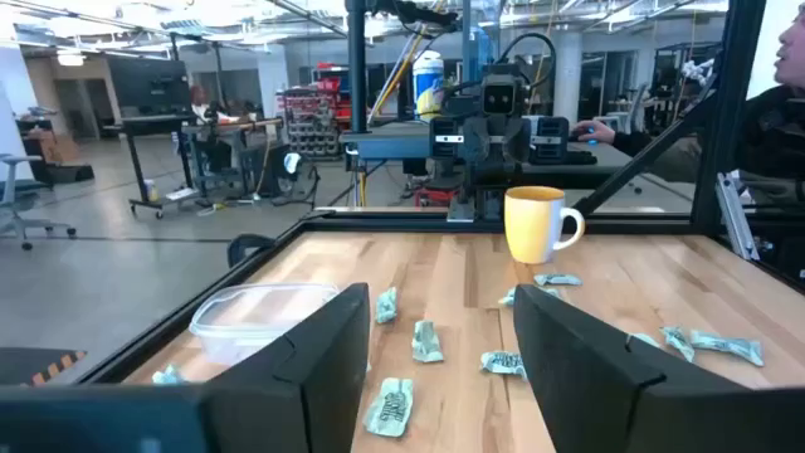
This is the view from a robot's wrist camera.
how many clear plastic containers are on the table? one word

One

How far should the fingers shift up or down, in the wrist frame, to be in line with the bin at <258, 315>?

0.160 m down.

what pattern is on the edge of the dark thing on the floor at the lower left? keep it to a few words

orange and dark diagonal stripes

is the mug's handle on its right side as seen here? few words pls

yes, on the right

